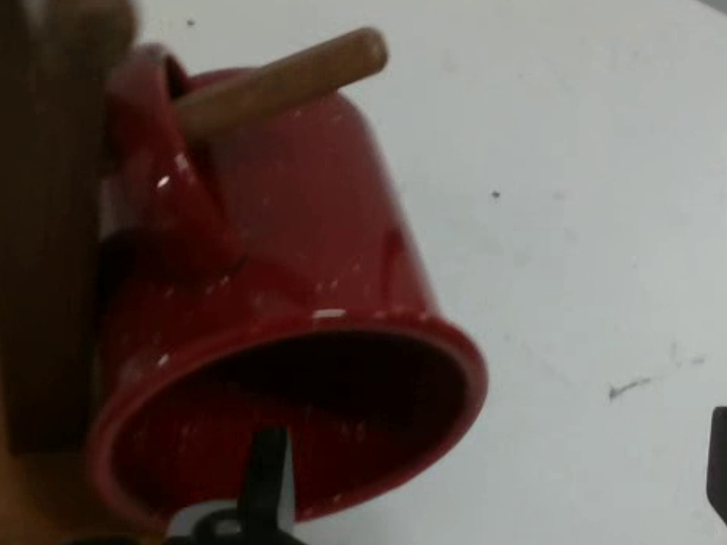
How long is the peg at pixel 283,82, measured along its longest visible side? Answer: 4.3 centimetres
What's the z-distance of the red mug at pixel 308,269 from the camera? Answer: 20.2 centimetres
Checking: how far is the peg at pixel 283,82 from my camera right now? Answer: 18.3 centimetres
